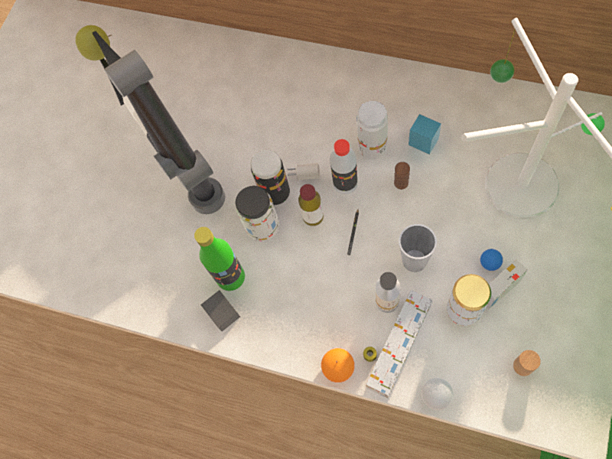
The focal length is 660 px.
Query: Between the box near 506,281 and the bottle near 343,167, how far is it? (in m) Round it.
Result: about 0.4m
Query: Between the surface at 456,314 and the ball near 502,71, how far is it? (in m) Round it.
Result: about 0.4m
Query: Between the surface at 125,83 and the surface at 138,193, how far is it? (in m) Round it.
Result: about 0.4m
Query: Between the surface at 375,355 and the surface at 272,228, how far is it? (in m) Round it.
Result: about 0.3m
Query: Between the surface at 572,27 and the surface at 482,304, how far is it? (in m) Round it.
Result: about 0.6m
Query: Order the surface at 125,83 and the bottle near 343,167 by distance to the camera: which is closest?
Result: the surface at 125,83
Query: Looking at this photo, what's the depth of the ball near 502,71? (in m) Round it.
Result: about 1.2m
